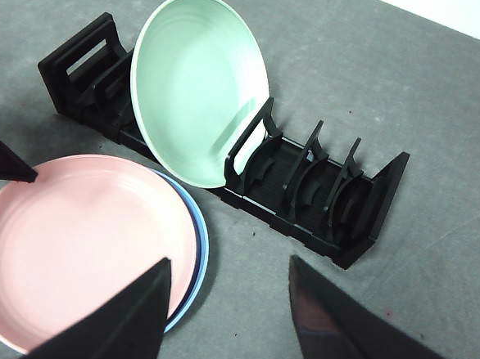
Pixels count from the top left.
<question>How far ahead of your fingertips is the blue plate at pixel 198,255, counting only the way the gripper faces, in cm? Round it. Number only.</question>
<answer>22</answer>
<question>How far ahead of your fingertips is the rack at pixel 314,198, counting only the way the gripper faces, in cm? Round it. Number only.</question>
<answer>29</answer>
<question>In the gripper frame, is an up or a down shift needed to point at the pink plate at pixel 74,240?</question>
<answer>down</answer>
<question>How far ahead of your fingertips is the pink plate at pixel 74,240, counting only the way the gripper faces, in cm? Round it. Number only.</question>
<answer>23</answer>
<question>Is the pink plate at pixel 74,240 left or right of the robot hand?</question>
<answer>left</answer>
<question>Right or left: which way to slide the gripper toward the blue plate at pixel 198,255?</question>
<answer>left</answer>
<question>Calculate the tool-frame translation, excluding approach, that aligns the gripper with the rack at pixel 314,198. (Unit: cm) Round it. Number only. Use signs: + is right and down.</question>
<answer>(+10, +10)</answer>
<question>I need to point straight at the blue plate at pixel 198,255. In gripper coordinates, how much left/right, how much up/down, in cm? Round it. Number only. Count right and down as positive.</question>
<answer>(-3, +14)</answer>
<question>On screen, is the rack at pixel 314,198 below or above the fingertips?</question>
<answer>above</answer>
